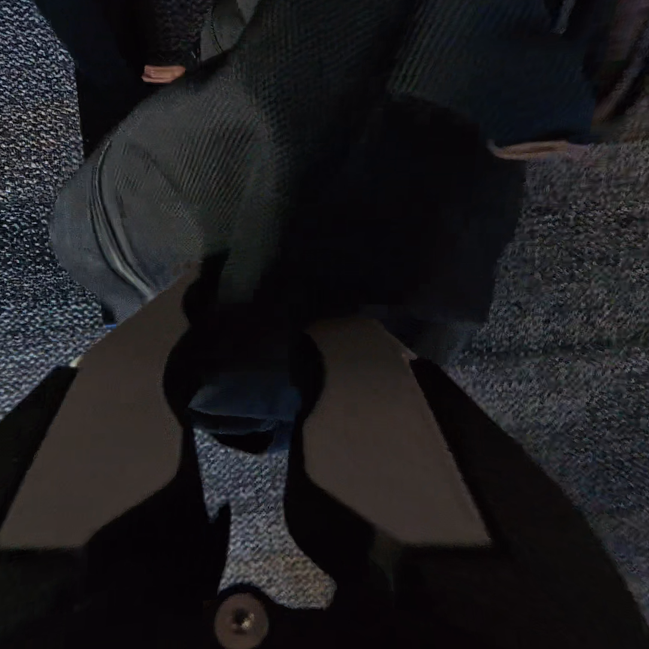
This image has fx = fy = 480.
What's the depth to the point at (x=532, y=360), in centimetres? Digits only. 56.9
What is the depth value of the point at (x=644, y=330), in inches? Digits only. 23.2
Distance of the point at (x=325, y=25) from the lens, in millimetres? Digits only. 80
